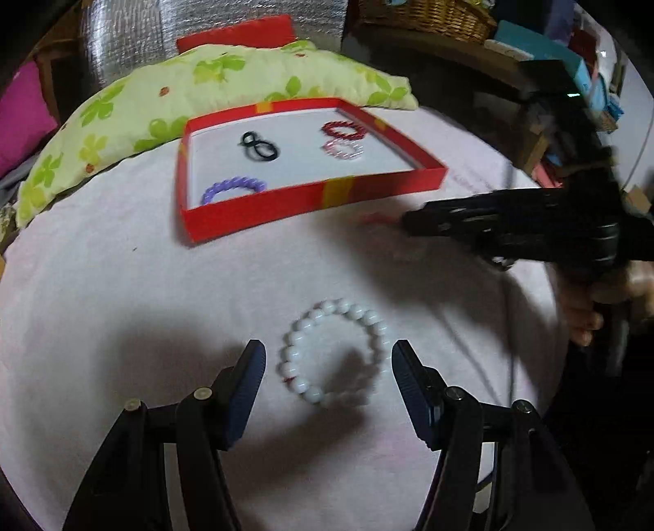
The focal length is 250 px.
Between the point at <280, 173> and the point at <508, 369>, the lens is nearest to the point at <508, 369>.
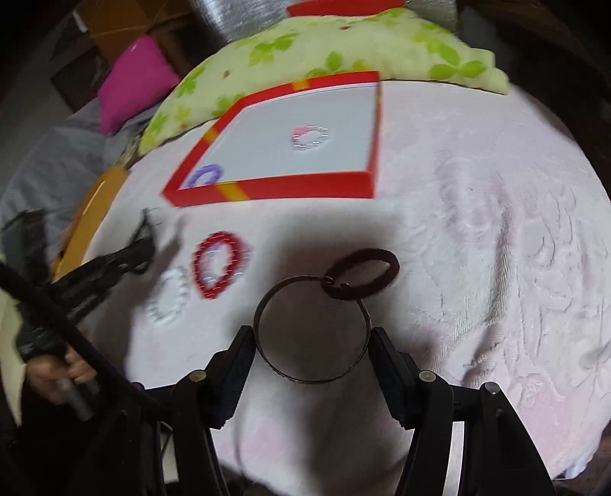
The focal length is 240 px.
Between the point at <226, 330> and the point at <296, 443>, the lens is nearest to the point at <296, 443>.
